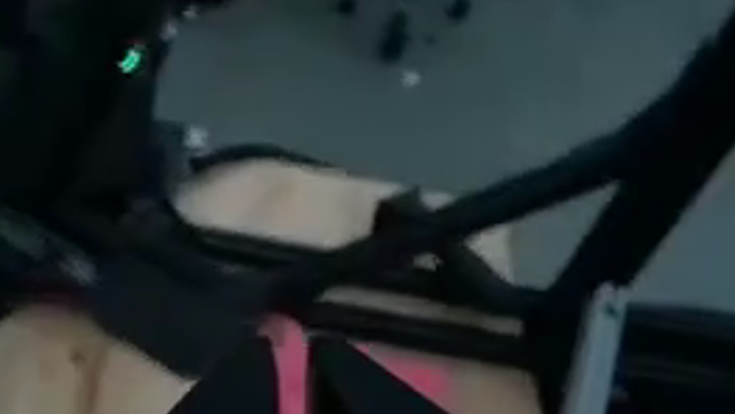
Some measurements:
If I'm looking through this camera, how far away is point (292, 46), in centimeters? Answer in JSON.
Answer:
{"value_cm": 235.9}
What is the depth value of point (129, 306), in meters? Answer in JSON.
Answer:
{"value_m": 0.201}
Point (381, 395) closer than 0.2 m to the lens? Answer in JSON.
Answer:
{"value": true}
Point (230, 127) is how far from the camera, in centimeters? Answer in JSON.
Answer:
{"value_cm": 207.0}
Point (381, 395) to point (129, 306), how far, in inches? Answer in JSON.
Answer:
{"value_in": 5.0}
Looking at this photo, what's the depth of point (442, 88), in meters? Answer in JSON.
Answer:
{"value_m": 2.418}
